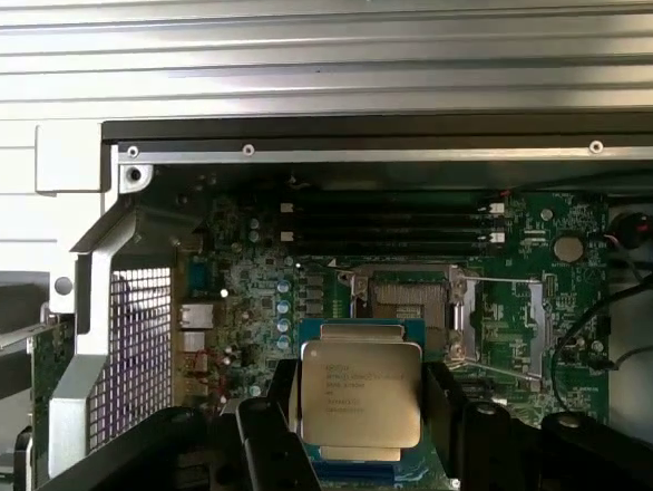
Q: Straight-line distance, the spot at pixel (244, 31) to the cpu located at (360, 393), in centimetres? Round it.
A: About 33 centimetres.
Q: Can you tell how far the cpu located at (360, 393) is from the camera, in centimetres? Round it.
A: About 13 centimetres.
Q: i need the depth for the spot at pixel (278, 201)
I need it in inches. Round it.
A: About 13 inches.
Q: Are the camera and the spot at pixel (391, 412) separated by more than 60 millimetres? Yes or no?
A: Yes.
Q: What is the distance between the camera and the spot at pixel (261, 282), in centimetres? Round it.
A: About 33 centimetres.
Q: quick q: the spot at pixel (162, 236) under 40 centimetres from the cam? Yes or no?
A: Yes.
